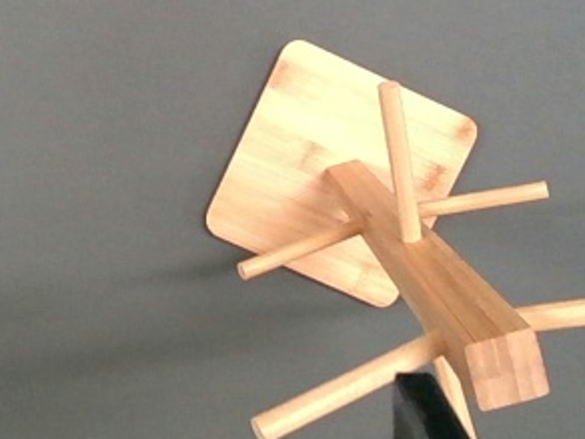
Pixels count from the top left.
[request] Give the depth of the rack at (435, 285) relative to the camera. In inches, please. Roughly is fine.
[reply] roughly 13 in
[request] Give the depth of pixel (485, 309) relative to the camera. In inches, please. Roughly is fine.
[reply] roughly 12 in
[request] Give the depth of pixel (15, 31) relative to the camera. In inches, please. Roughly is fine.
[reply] roughly 22 in
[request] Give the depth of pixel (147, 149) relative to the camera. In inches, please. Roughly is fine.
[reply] roughly 23 in
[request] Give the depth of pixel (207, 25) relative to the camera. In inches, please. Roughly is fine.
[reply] roughly 22 in
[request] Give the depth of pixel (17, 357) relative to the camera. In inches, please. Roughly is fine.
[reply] roughly 24 in
